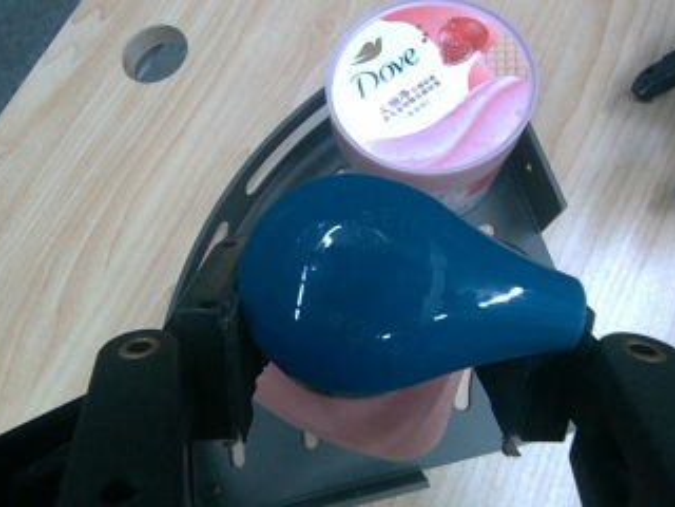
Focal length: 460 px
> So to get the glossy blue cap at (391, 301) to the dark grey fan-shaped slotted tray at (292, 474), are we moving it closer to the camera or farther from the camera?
farther
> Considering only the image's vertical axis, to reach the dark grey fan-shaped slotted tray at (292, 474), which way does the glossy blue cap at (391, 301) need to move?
down
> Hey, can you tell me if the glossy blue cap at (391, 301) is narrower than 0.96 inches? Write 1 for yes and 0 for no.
0
